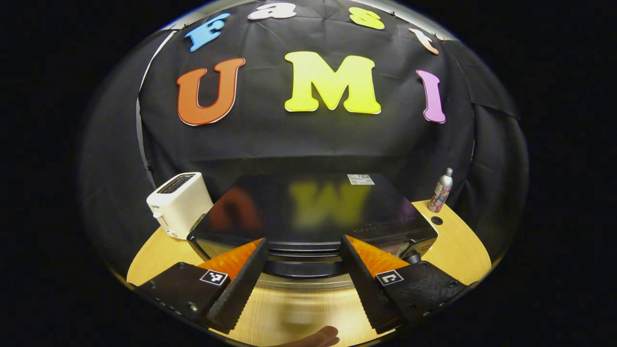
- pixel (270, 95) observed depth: 46 cm.
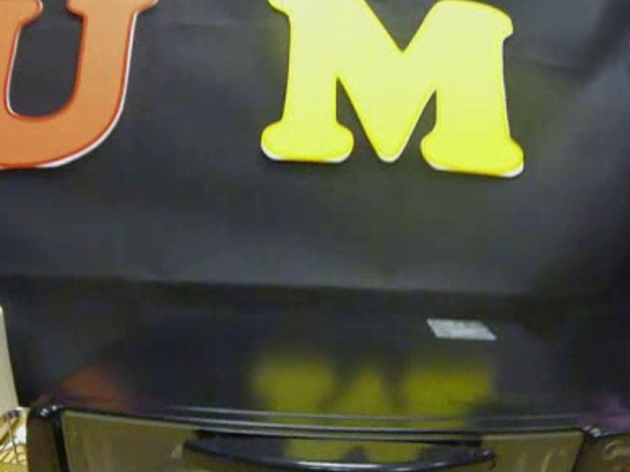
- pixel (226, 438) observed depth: 21 cm.
